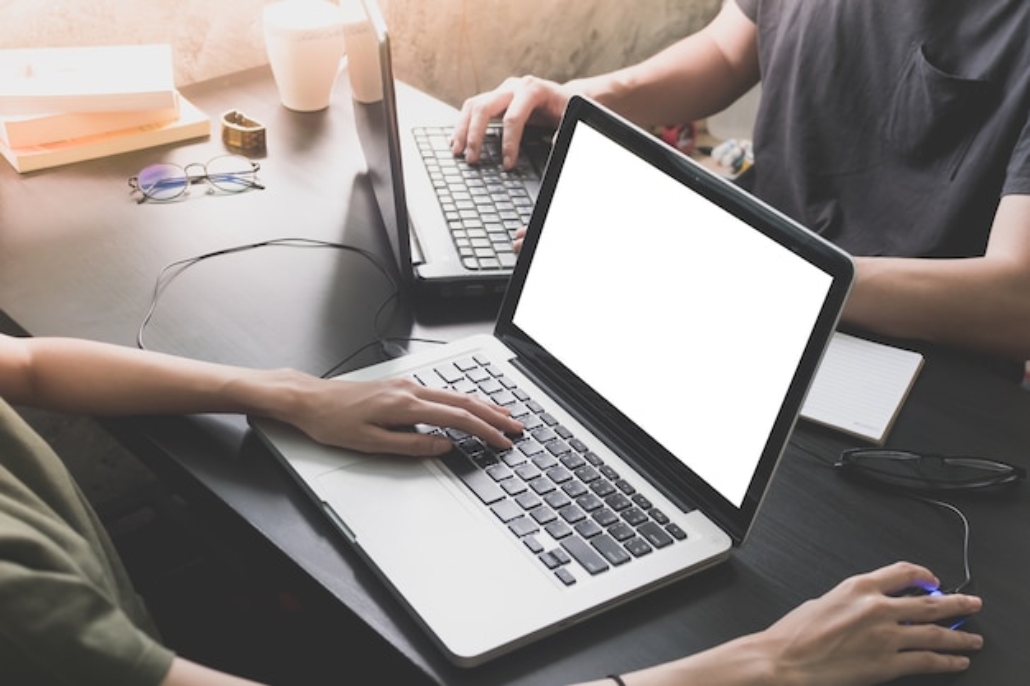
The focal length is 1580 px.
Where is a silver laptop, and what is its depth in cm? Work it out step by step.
Pixel: (598, 395)
Opposite edges: (415, 617), (760, 203)
Size in the image = √((760 − 415)² + (617 − 203)²) = 539 px
Physical size ≈ 39.2 cm
Distance = focal length × physical size ÷ size in the image = 1580 × 39.2 ÷ 539 = 114.9 cm
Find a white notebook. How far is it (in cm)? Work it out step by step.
Pixel: (861, 387)
Opposite edges: (805, 418), (917, 352)
Size in the image = √((917 − 805)² + (418 − 352)²) = 130 px
Physical size ≈ 10.7 cm
Distance = focal length × physical size ÷ size in the image = 1580 × 10.7 ÷ 130 = 130.0 cm
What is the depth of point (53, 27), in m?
1.627
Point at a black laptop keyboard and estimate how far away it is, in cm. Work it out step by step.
Pixel: (550, 484)
Opposite edges: (418, 372), (632, 560)
Size in the image = √((632 − 418)² + (560 − 372)²) = 285 px
Physical size ≈ 20.7 cm
Distance = focal length × physical size ÷ size in the image = 1580 × 20.7 ÷ 285 = 114.8 cm
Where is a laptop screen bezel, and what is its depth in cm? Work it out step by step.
Pixel: (601, 407)
Opposite edges: (607, 111), (742, 538)
Size in the image = √((742 − 607)² + (538 − 111)²) = 448 px
Physical size ≈ 32.7 cm
Distance = focal length × physical size ÷ size in the image = 1580 × 32.7 ÷ 448 = 115.3 cm
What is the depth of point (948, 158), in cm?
161.0
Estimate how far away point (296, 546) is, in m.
1.109
